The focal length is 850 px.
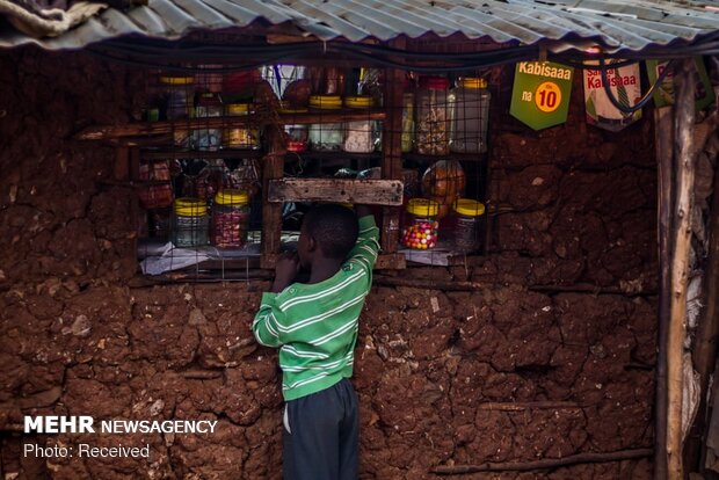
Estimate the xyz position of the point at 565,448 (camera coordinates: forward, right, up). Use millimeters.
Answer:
(4980, 1211, -1225)

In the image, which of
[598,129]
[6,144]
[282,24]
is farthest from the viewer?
[598,129]

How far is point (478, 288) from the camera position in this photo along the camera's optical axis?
480 cm

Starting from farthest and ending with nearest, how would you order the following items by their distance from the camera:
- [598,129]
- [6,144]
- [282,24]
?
[598,129]
[6,144]
[282,24]

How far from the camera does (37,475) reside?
444 cm

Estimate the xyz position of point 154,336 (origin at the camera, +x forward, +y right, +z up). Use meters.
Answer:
(4.42, -1.07, -0.51)

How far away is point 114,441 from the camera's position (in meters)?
4.43

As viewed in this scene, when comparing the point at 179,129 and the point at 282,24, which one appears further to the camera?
the point at 179,129

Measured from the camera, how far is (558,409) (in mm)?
4938

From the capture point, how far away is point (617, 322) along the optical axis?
4945 millimetres

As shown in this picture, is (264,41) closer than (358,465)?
Yes

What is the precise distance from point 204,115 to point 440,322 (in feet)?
5.60

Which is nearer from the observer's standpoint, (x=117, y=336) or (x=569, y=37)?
(x=569, y=37)

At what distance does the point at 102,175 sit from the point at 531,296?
2.44 meters

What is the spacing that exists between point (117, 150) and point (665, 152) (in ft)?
8.84

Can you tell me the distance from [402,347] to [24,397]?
78.7 inches

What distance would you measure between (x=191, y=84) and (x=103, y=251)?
38.5 inches

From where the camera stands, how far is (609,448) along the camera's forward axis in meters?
5.04

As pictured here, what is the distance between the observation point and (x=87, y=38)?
2.94m

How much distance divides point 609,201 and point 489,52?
5.09ft

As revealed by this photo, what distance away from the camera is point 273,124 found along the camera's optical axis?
4289 millimetres

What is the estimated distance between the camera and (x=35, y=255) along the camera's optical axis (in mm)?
4188

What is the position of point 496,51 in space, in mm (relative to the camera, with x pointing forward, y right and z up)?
(3662, 595, 815)
